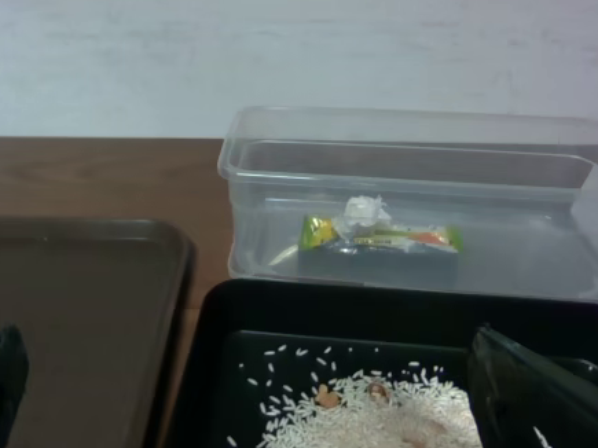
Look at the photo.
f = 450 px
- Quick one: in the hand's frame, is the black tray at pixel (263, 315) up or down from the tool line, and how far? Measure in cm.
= down by 13.1
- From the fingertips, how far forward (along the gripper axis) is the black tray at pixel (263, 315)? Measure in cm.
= 18.1
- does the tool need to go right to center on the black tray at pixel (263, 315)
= Yep.
